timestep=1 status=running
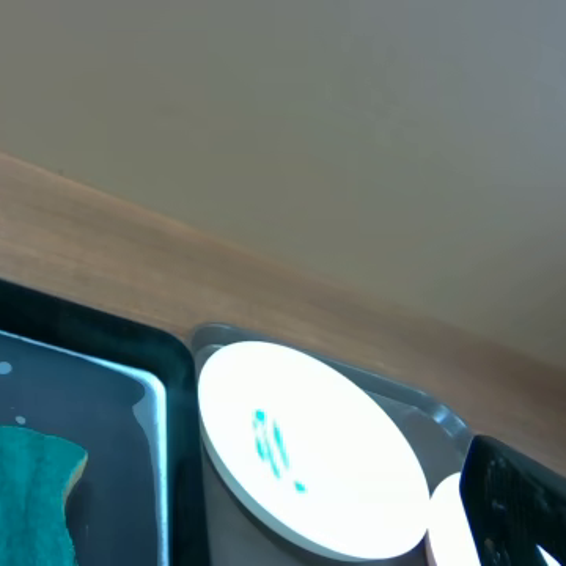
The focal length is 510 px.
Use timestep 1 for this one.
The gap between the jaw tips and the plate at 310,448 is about 12.0 inches.
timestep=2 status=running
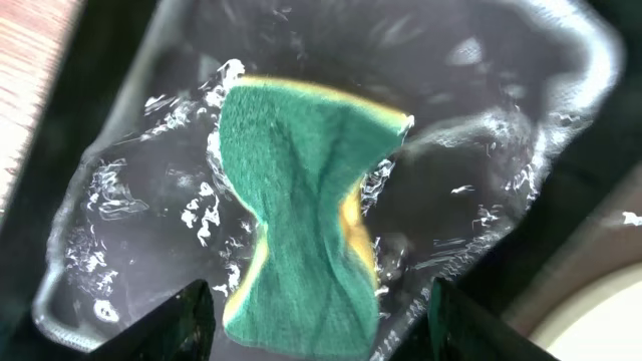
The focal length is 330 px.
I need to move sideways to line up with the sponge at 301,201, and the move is 0.3 inches to the left.
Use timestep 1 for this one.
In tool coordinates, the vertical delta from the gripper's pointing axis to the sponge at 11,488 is 4.2 inches down.
